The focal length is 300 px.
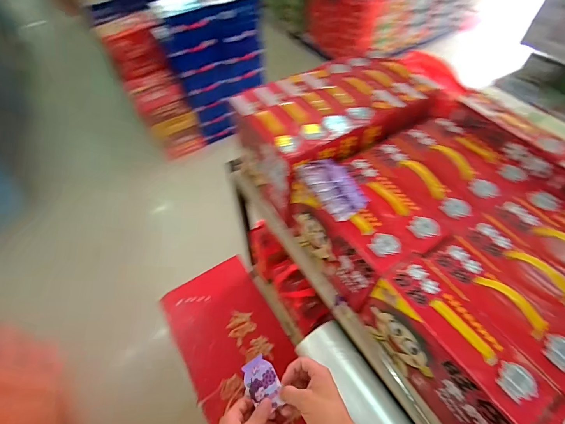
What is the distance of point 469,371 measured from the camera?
1.483ft

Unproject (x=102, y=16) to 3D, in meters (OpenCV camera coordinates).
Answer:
(-1.186, -1.293, 1.995)

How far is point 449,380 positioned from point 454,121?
60.5cm

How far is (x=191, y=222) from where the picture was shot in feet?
7.398

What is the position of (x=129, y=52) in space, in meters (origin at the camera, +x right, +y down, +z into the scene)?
(-0.899, -0.934, 1.773)

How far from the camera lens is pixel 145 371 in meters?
1.350

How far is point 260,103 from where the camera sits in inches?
29.54

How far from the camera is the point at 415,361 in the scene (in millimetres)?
567

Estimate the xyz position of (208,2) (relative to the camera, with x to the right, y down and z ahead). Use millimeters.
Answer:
(-401, -1128, 1627)

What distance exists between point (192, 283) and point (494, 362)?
1423 millimetres

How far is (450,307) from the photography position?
0.511m

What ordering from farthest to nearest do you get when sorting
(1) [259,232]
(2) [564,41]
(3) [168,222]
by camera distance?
(3) [168,222]
(2) [564,41]
(1) [259,232]

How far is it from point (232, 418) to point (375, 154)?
598mm

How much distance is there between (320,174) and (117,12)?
2221 mm

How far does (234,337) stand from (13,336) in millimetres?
873

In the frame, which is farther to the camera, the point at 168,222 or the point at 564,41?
the point at 168,222

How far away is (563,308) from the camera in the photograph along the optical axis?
1.624ft

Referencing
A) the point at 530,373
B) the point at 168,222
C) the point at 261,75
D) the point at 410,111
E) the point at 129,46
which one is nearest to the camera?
the point at 530,373

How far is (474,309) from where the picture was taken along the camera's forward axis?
1.662 ft

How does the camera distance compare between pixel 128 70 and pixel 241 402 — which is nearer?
pixel 241 402

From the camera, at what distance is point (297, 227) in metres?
0.778

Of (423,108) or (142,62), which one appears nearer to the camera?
(423,108)

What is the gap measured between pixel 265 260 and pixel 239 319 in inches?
16.32
